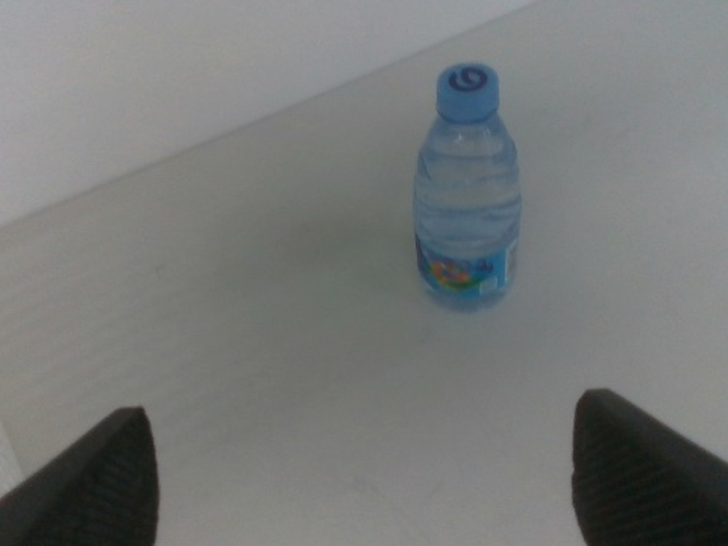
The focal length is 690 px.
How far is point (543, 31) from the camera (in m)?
0.66
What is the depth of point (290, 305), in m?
0.48
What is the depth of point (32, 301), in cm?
51.6
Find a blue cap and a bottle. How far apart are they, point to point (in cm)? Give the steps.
Blue cap: pixel (467, 85), depth ≈ 35.6 cm
Bottle: pixel (464, 184), depth ≈ 38.4 cm
Gap in the image plane ≈ 4.7 cm
Depth gap = 38.4 − 35.6 = 2.8 cm
Straight-line distance = √(gap in the image plane² + depth gap²) = √(4.7² + 2.8²) = 5.5 cm
